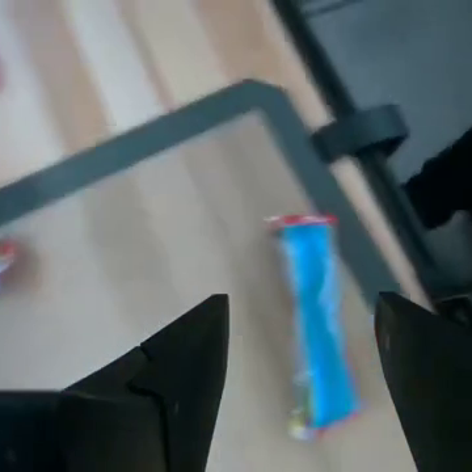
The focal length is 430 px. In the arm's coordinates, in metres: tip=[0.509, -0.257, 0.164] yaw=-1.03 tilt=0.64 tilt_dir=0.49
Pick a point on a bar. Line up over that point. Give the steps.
Bar: at (317, 321)
Spot straight below the gripper: (274, 346)
Gap right in the image ≈ 0.023 m
Gap up in the image ≈ 0.013 m
Image right, in the arm's axes = (cos(yaw), sin(yaw)) = (cos(-1.03), sin(-1.03)) = (0.515, -0.857)
Image up, in the arm's axes = (-sin(yaw), cos(yaw)) = (0.857, 0.515)
Move = gap right × image right + gap up × image up = 0.023 × (0.515, -0.857) + 0.013 × (0.857, 0.515) = (0.023, -0.013) m
Target = tip + move = (0.509, -0.257) + (0.023, -0.013) = (0.532, -0.270) m
Distance to move = √(0.023² + (-0.013)²) = 0.026 m
Lined up already (within 0.02 m)? 0.026 ≥ 0.02, so no
